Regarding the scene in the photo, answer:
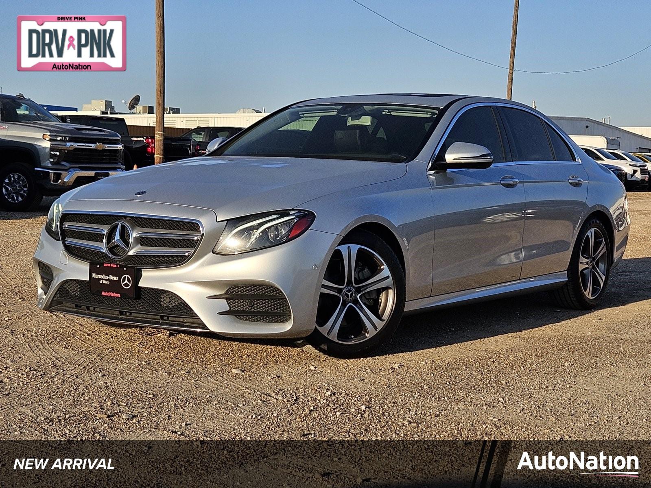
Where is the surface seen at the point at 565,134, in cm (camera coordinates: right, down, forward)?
(206, -94, 736)

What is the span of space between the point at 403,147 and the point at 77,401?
8.78 feet

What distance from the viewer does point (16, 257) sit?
8750 millimetres

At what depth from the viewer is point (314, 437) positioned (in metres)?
3.62

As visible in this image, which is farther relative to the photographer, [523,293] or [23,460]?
[523,293]

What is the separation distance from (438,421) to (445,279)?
167 centimetres

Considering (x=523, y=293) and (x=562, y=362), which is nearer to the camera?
(x=562, y=362)

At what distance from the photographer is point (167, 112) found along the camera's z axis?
58.9m

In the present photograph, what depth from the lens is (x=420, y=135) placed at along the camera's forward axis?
568cm

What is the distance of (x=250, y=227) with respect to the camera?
4.44 m

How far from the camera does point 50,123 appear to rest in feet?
46.7

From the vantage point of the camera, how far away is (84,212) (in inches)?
190

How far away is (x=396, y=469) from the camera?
3287 millimetres

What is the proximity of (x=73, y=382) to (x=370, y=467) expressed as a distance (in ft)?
5.79

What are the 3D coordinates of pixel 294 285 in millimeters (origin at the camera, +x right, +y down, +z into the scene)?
(-160, 215, 4422)

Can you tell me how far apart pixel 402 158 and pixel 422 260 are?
2.31 ft

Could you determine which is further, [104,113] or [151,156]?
[104,113]

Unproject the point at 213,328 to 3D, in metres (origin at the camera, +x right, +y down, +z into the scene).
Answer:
(-0.58, 0.44, 4.44)

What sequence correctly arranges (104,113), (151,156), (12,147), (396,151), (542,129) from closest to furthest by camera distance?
(396,151) → (542,129) → (12,147) → (151,156) → (104,113)

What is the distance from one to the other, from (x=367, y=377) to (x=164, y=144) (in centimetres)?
2061

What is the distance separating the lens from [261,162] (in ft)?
18.2

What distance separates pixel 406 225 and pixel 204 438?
2008mm

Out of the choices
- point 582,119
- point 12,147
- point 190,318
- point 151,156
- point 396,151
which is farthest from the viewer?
point 582,119
